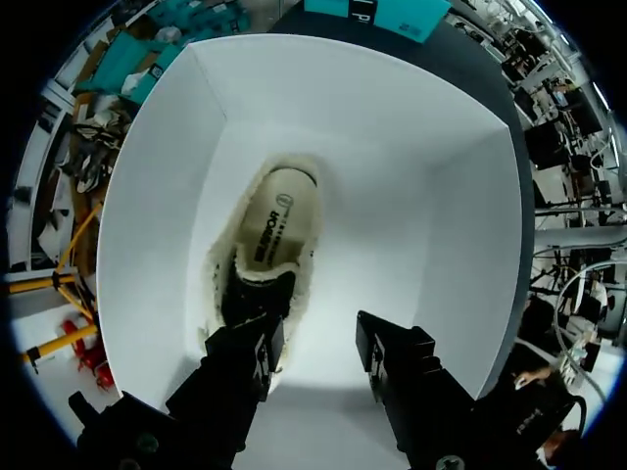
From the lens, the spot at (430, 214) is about 24.5cm away.
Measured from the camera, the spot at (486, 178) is 14.6cm away.
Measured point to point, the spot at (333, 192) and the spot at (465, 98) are 17.5cm apart.
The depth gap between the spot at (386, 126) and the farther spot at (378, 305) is 5.0cm.
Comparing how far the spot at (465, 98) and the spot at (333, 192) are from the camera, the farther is the spot at (333, 192).
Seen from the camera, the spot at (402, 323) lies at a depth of 24.1cm.
